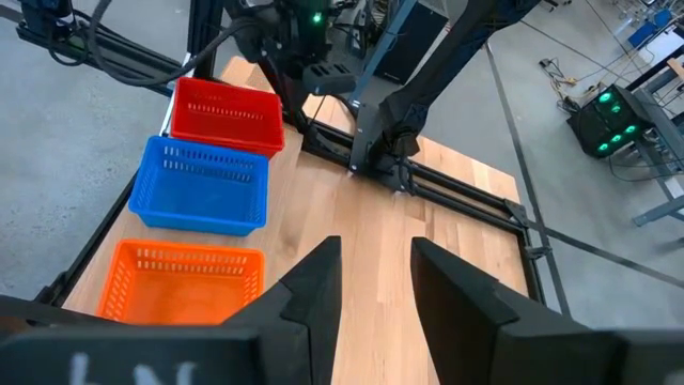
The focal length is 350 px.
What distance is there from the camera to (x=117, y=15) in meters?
1.72

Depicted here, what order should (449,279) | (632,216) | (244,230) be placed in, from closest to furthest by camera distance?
(449,279), (244,230), (632,216)

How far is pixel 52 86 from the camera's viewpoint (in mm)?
1401

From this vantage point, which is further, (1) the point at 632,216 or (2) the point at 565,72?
(2) the point at 565,72

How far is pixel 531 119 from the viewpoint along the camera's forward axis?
302.4 cm

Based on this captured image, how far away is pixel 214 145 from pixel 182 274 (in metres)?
0.17

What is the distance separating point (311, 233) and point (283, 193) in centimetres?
8.4

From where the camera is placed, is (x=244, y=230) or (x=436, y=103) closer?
(x=244, y=230)

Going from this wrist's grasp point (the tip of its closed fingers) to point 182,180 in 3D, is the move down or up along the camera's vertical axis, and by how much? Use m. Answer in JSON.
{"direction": "up", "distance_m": 0.034}

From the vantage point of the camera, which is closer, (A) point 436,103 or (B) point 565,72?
(A) point 436,103

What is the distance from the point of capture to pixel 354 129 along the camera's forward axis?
0.73 meters

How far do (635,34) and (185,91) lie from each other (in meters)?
5.89

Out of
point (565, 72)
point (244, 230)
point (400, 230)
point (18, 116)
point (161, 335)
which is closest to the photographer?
point (161, 335)

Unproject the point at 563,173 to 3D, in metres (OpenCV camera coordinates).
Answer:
(1.790, -0.141, 2.724)

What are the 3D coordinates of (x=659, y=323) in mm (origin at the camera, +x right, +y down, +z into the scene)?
(2037, 844, 2158)

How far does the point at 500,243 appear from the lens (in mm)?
733

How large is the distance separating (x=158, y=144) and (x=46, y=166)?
3.672ft

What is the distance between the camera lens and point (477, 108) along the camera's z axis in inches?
107.97

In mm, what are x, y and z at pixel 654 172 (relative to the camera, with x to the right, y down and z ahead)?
(2811, -166, 3025)

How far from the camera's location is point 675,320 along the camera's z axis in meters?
2.24

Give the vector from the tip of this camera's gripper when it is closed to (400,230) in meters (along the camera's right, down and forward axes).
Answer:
(0.101, 0.055, 0.533)

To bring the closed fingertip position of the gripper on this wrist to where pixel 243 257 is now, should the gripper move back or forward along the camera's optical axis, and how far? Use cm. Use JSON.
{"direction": "forward", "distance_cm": 29.4}

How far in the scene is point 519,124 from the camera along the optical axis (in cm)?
289.1

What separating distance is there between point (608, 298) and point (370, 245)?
2.27 m

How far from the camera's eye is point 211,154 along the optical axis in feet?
1.53

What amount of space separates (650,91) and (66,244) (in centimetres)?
428.1

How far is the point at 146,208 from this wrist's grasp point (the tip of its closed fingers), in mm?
399
